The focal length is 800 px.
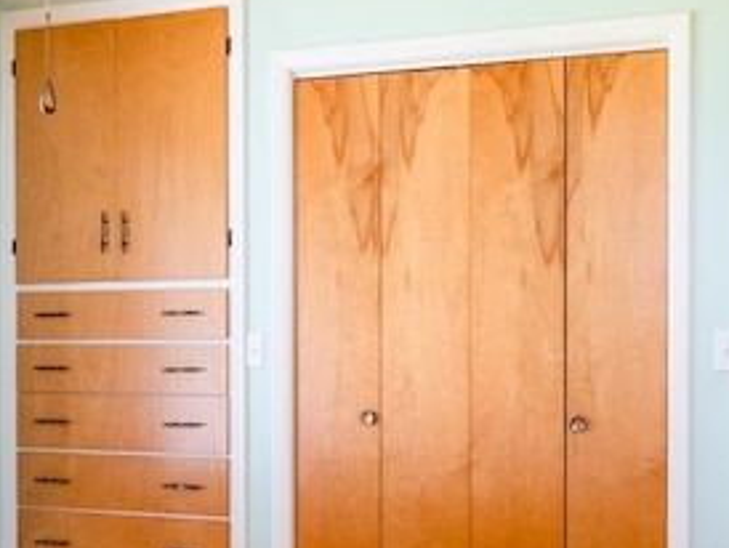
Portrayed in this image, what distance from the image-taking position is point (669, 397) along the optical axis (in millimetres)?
2299

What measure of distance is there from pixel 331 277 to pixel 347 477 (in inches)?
26.5

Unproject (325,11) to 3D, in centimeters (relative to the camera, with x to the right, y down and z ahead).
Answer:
(-11, -85, 286)

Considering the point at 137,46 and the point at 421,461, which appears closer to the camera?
the point at 421,461

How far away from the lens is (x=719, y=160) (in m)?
2.35

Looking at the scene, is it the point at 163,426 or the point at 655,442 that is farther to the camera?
the point at 163,426

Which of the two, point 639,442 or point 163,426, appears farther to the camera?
point 163,426

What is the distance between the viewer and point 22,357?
312 cm

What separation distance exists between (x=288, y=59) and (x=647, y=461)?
176cm

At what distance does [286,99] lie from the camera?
287cm

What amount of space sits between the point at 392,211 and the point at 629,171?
2.51 feet

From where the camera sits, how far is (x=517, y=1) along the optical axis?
2.62 meters

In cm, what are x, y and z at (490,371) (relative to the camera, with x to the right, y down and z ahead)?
(41, 31, 252)

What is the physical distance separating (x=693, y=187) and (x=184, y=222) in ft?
5.57

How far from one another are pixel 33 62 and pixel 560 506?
8.07 feet

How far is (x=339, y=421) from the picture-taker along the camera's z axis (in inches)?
106

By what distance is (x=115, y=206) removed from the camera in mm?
3049

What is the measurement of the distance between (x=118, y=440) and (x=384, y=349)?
1.05m

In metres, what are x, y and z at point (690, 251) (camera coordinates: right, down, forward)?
(0.98, -0.07, 2.34)

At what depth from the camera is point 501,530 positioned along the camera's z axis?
8.00 ft

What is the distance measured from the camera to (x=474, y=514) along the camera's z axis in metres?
2.48
